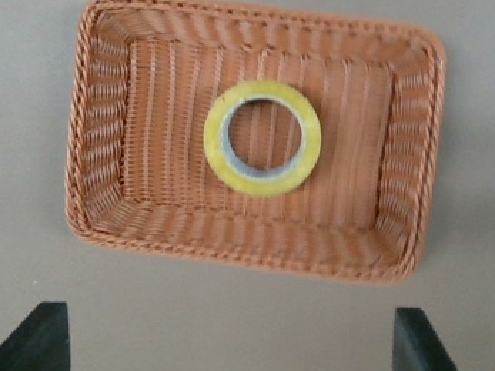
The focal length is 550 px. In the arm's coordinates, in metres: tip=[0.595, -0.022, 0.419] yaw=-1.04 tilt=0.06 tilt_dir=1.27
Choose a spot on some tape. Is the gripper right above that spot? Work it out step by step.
Tape: at (244, 179)
Spot straight below the gripper: (273, 177)
Gap right in the image ≈ -0.027 m
Gap up in the image ≈ -0.002 m
Image right, in the arm's axes = (cos(yaw), sin(yaw)) = (cos(-1.04), sin(-1.04)) = (0.506, -0.862)
Image up, in the arm's axes = (-sin(yaw), cos(yaw)) = (0.862, 0.506)
Move = gap right × image right + gap up × image up = -0.027 × (0.506, -0.862) + (-0.002) × (0.862, 0.506) = (-0.015, 0.022) m
Target = tip + move = (0.595, -0.022) + (-0.015, 0.022) = (0.580, 0.000) m
Length of the move = √((-0.015)² + 0.022²) = 0.027 m
Lined up (within 0.02 m)? 0.027 ≥ 0.02, so no
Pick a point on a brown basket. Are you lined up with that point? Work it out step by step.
Brown basket: at (156, 57)
Spot straight below the gripper: (273, 177)
Gap right in the image ≈ -0.120 m
Gap up in the image ≈ 0.120 m
Image right, in the arm's axes = (cos(yaw), sin(yaw)) = (cos(-1.04), sin(-1.04)) = (0.506, -0.862)
Image up, in the arm's axes = (-sin(yaw), cos(yaw)) = (0.862, 0.506)
Move = gap right × image right + gap up × image up = -0.120 × (0.506, -0.862) + 0.120 × (0.862, 0.506) = (0.043, 0.164) m
Target = tip + move = (0.595, -0.022) + (0.043, 0.164) = (0.638, 0.142) m
Length of the move = √(0.043² + 0.164²) = 0.170 m
Lined up (within 0.02 m)? 0.170 ≥ 0.02, so no
